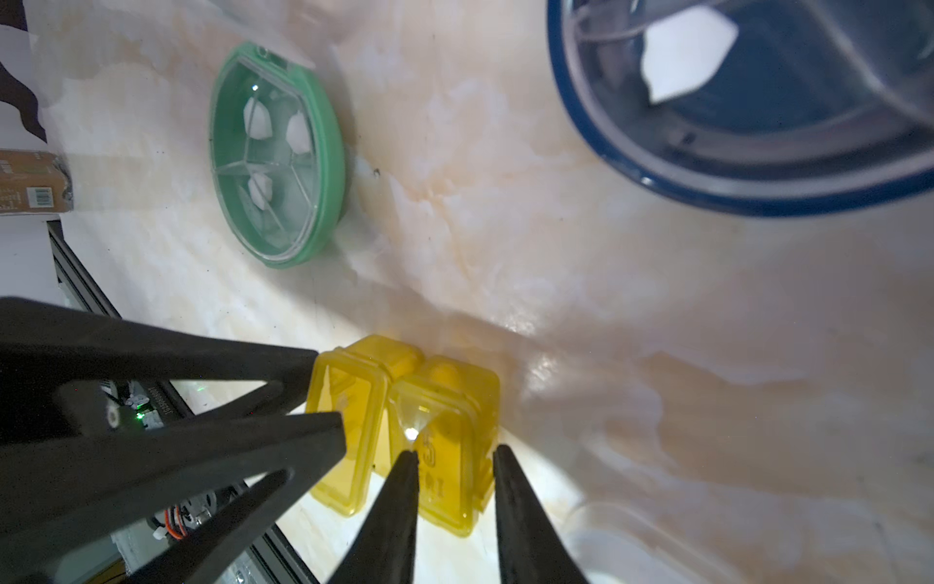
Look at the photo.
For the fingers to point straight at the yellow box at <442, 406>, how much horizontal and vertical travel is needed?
5mm left, 19mm up
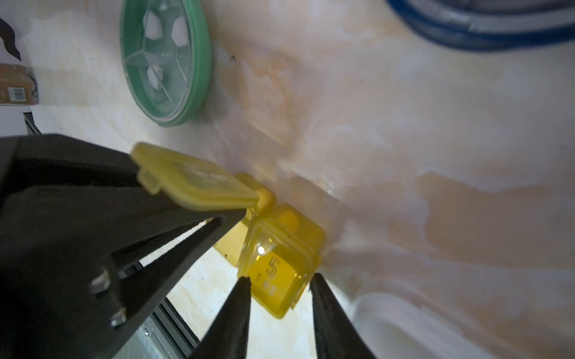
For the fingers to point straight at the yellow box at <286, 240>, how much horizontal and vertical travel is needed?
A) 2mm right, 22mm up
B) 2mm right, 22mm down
A
